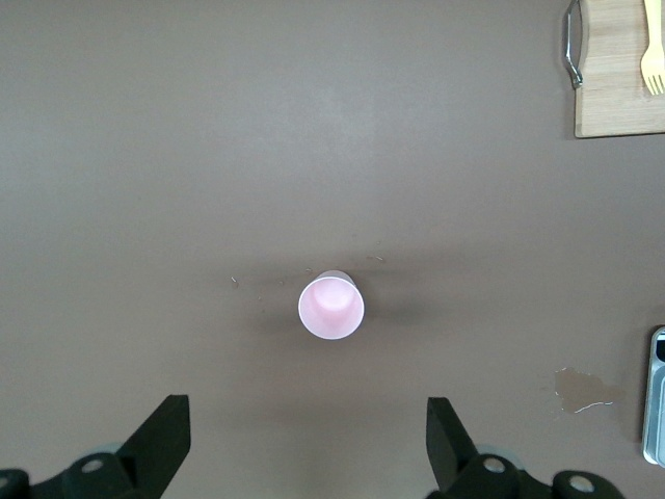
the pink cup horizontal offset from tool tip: Right by 0.003 m
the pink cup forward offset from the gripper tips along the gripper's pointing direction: 0.387 m
